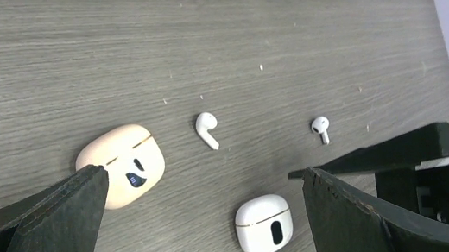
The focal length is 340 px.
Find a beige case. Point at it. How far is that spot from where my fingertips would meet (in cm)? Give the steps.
Where the fingertips would meet: at (204, 174), depth ≈ 14.9 cm
Beige case: at (122, 166), depth ≈ 20.1 cm
Ahead = object depth − fingertip depth = 20.1 − 14.9 = 5.2 cm
Right of the fingertips ≈ -5.0 cm
Down from the fingertips ≈ 0.1 cm
Total distance = √(ahead² + right² + down²) = √(5.2² + (-5.0)² + 0.1²) = 7.2 cm
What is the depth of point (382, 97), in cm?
45.5
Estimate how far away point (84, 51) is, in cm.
22.3
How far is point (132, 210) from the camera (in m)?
0.226
